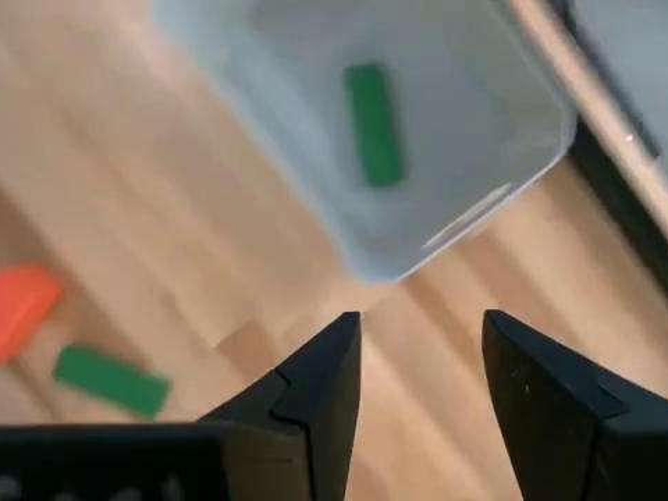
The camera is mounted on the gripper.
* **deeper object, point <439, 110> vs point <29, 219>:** Point <29, 219>
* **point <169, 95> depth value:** 31.8 cm
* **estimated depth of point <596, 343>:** 30.3 cm
